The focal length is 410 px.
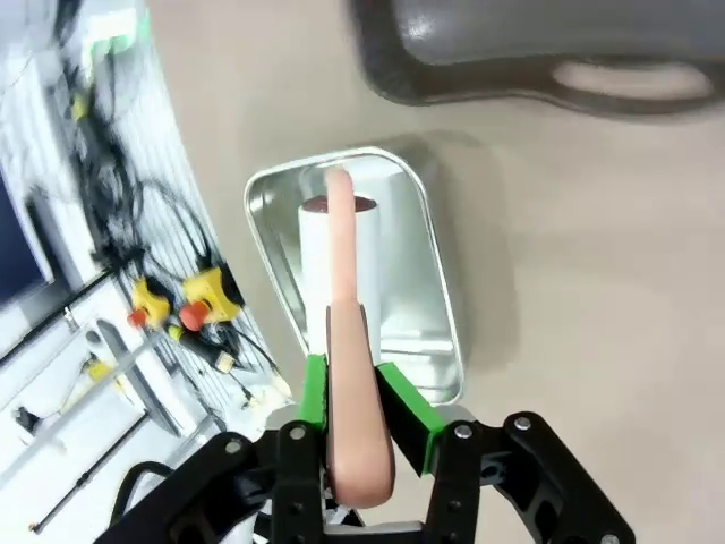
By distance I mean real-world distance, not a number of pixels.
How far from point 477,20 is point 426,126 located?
0.07 m

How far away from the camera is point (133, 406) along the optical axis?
120.7 centimetres

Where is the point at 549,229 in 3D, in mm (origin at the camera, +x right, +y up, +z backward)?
(113, 30, -232)

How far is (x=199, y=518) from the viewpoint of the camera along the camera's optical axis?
8.3 centimetres

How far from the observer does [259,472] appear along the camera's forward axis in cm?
9.6

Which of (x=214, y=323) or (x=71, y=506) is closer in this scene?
(x=214, y=323)

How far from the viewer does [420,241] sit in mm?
280

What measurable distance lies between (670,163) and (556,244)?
0.09 meters

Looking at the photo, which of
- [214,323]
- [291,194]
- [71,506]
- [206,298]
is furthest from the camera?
[71,506]

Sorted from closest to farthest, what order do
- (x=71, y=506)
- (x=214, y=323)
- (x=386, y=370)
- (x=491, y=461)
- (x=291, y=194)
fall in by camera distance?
(x=491, y=461) < (x=386, y=370) < (x=291, y=194) < (x=214, y=323) < (x=71, y=506)

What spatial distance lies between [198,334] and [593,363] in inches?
26.48

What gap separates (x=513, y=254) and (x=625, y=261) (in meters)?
0.07

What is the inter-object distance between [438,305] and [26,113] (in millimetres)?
969

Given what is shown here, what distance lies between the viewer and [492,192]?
0.24m

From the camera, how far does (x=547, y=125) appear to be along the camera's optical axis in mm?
202

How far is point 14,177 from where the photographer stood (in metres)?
0.83

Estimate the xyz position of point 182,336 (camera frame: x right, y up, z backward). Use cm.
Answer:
(-34.5, -10.9, -73.2)

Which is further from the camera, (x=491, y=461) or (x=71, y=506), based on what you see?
(x=71, y=506)

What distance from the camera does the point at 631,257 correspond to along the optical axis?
21.4 centimetres

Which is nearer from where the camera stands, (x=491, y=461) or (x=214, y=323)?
(x=491, y=461)

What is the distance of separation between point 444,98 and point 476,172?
0.185 ft

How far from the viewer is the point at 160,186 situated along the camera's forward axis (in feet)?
2.00

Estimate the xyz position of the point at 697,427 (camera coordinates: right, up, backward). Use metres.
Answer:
(0.272, -0.122, -0.240)
